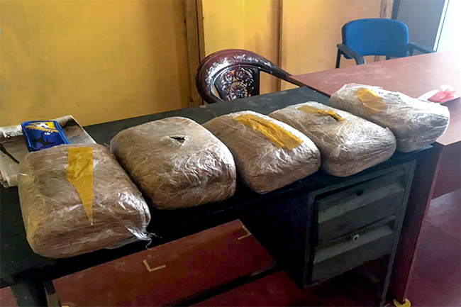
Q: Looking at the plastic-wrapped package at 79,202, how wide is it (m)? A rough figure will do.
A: 0.3 m
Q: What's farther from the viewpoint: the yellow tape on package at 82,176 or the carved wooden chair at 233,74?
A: the carved wooden chair
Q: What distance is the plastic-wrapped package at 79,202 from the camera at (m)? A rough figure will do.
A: 1.3 m
